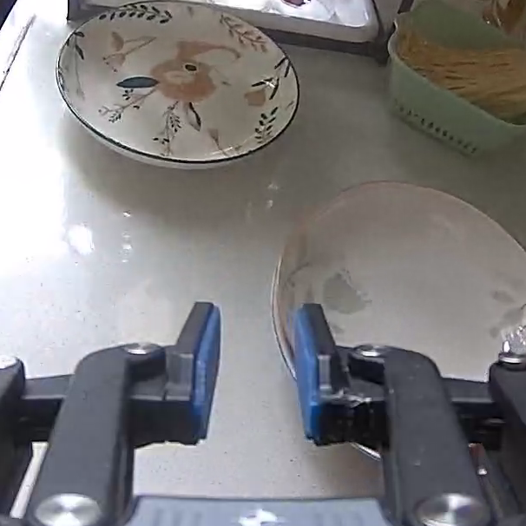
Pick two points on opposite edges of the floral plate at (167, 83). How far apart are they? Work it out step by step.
Real size ≈ 18.1 cm
Opposite edges: (58, 84), (298, 84)
Size in the image = 298 - 58 = 240 px
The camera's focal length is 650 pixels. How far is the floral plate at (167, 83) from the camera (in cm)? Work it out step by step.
Depth = focal length · real size / size in the image = 650 · 18.1 / 240 = 49.0 cm
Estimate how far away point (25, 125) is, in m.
0.451
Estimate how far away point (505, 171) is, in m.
0.526
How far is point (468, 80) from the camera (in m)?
0.501
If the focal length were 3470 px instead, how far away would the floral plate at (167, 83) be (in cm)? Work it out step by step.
Depth = focal length · real size / size in the image = 3470 · 18.1 / 240 = 261.7 cm
